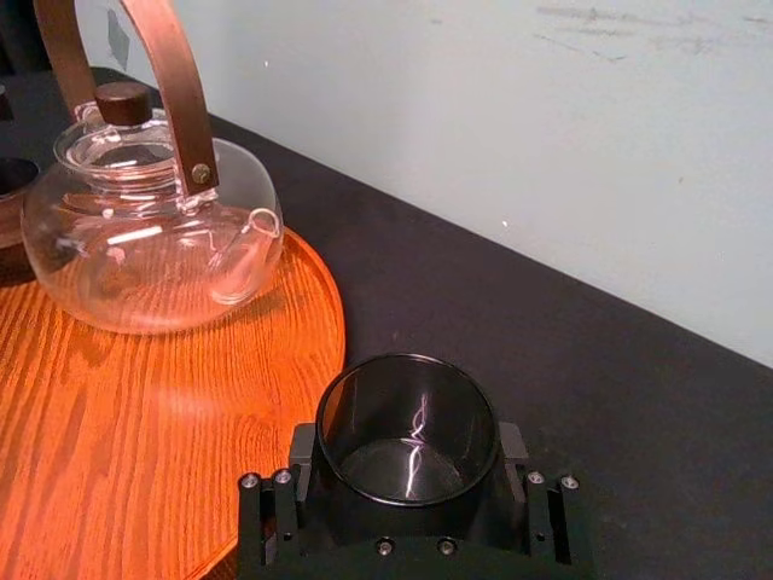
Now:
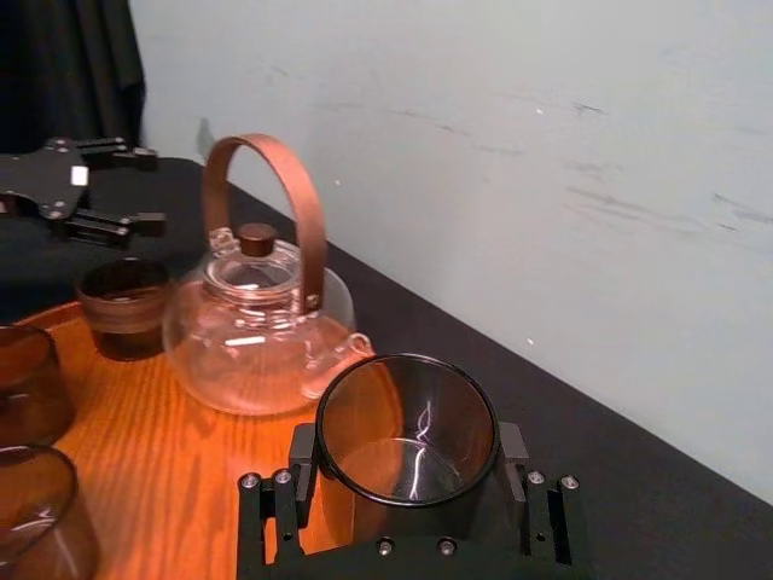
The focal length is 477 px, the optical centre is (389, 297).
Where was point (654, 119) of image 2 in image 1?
out of view
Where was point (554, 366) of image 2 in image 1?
[534, 251]
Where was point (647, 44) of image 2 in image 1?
out of view
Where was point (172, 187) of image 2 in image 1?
hidden
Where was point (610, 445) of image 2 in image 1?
[603, 332]
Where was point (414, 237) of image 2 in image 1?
[360, 116]
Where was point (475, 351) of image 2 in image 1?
[439, 241]
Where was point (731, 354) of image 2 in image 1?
[753, 203]
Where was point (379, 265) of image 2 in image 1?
[326, 158]
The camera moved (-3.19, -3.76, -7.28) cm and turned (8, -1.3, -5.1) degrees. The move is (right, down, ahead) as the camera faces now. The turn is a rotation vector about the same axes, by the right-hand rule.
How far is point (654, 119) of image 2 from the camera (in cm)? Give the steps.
Same point in image 1: out of view, so can't triangulate
Depth by eye: about 32.2 cm
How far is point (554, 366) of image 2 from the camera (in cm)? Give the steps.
Same point in image 1: (534, 251)
Lens distortion: small
Without the rotation = (534, 251) rotated by (-8, 1.3, 5.1) degrees = (546, 331)
Shift in y = 331 - 366 = -35 px
Pixels from centre = 331 - 297 = 34 px
Depth = (focal length * move down - pixels from centre * move ahead) / shift = (477 * (-3.76) - 34 * (-7.28)) / (-35) = (-1793.52 - (-247.52)) / (-35) = -1546 / (-35) = 44.2 cm
